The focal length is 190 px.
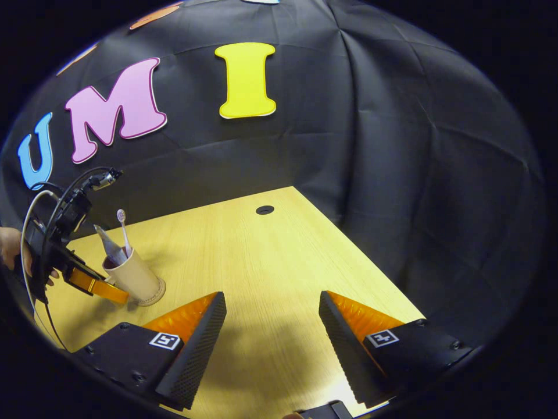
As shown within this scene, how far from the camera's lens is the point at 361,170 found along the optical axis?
57.1cm

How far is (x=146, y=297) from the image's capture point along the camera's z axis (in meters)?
0.253

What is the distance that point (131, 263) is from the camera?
0.761 ft

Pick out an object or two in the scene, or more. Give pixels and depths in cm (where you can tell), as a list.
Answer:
- cup (138,282): 24.0 cm
- tube (108,250)
- yellow wooden desktop (257,262): 34.7 cm
- toothbrush (123,230)
- round coaster (156,298): 25.8 cm

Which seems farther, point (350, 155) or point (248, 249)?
point (350, 155)

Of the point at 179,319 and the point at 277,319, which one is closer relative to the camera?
the point at 179,319

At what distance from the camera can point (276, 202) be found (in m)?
0.581

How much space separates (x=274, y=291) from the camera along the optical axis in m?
0.274

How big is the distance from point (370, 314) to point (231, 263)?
0.305 meters

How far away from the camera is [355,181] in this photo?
608 mm

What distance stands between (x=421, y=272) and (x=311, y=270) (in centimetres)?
49.3

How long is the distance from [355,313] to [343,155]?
620 millimetres

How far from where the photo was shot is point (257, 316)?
0.231 meters

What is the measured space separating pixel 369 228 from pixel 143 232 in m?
0.783

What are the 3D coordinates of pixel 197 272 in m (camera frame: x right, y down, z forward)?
(-0.162, 0.143, 0.331)

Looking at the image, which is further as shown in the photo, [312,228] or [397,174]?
[397,174]

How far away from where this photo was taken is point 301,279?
29.3 centimetres

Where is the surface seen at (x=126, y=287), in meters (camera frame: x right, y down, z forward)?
(-0.271, 0.157, 0.222)
